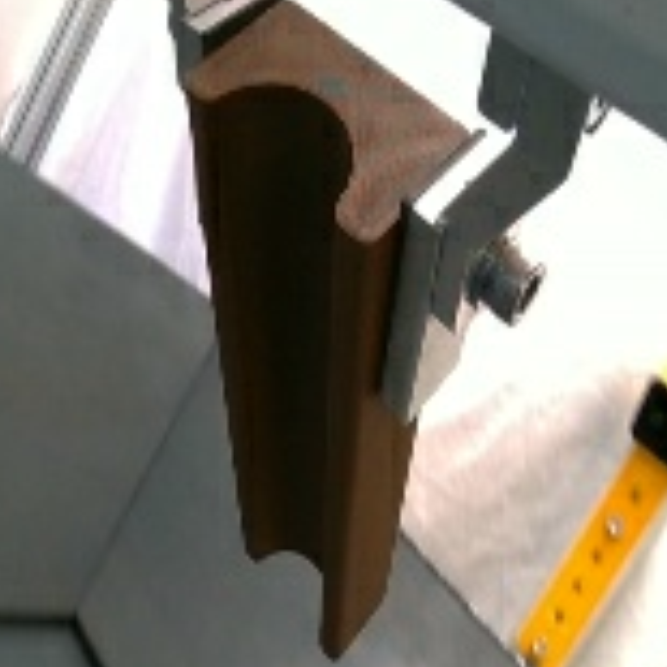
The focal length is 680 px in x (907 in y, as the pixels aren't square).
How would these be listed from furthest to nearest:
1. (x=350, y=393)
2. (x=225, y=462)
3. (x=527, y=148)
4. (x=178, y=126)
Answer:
(x=178, y=126)
(x=225, y=462)
(x=350, y=393)
(x=527, y=148)

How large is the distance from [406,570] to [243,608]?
0.363 ft

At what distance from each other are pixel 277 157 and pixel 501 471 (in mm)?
418

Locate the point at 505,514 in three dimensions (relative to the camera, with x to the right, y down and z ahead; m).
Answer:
(0.132, 0.105, 0.524)

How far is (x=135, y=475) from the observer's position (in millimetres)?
459

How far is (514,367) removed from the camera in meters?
0.53

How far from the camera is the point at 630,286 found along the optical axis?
0.51 meters

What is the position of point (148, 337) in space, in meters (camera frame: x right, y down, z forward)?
(-0.137, 0.002, 0.492)

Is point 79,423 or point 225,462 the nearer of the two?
point 79,423

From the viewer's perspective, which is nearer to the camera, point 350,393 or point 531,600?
point 350,393

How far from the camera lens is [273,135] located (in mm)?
139

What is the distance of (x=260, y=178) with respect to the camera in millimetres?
146

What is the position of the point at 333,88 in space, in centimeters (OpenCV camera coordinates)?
(0.0, -3.4, 13.0)

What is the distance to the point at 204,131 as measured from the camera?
0.14 meters

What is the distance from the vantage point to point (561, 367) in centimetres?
51.3

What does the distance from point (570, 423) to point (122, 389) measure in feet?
1.07

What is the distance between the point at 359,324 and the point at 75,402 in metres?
0.34

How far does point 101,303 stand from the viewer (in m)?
0.45

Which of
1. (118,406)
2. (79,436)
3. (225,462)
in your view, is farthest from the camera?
(225,462)

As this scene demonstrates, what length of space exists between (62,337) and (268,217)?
30.9cm

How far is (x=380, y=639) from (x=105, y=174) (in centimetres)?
57.3

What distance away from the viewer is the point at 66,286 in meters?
0.43

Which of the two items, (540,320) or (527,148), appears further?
(540,320)
